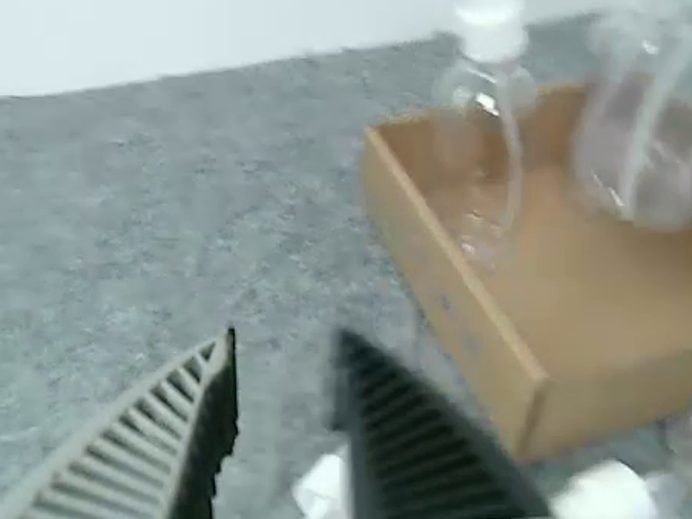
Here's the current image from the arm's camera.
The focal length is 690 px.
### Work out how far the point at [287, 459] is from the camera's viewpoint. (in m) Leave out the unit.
0.265

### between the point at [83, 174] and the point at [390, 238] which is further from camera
point at [83, 174]

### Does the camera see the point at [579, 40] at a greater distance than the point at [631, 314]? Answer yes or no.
yes

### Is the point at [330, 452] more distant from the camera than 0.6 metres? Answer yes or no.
no

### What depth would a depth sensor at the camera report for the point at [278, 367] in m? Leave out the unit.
0.295

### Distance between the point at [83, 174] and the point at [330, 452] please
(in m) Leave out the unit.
0.224

